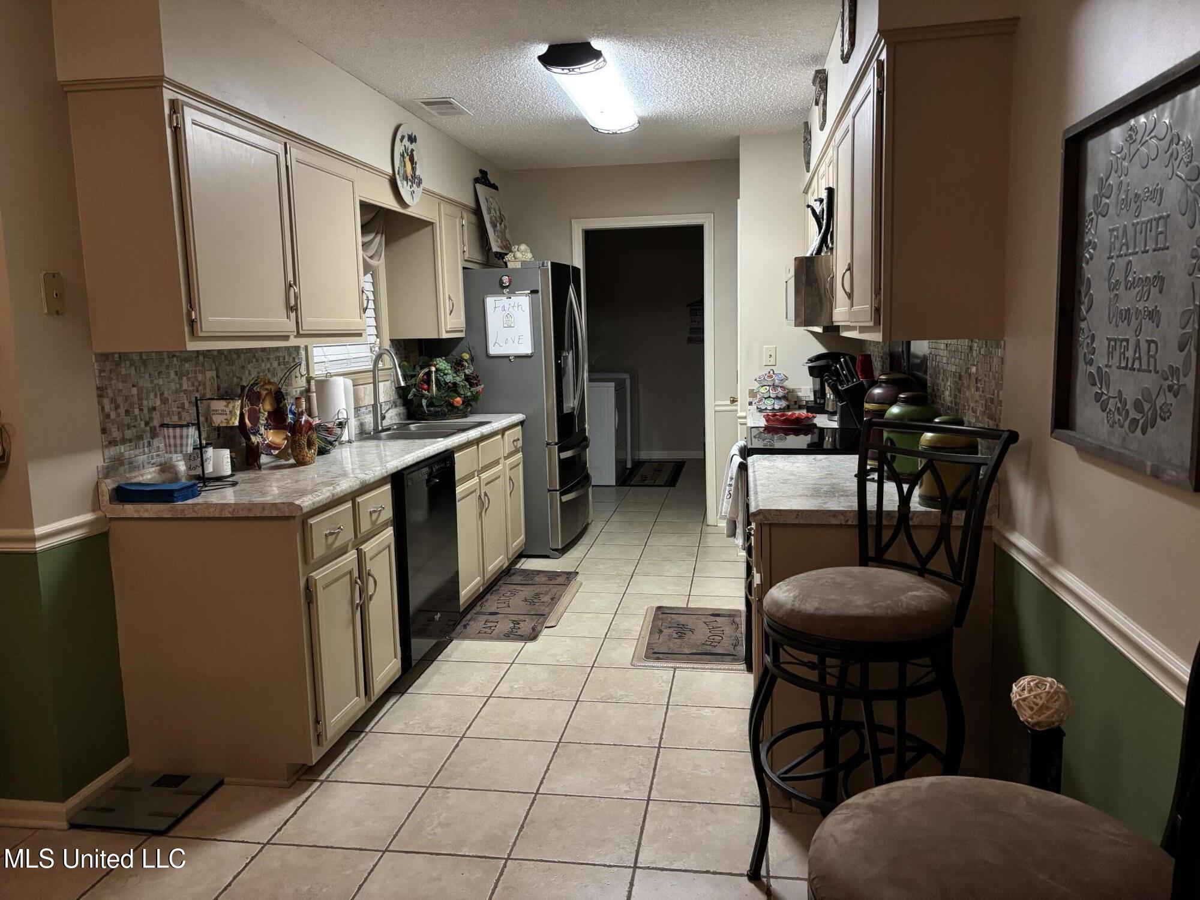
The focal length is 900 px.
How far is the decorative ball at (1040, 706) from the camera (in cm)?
167.6
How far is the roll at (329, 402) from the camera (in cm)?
413.3
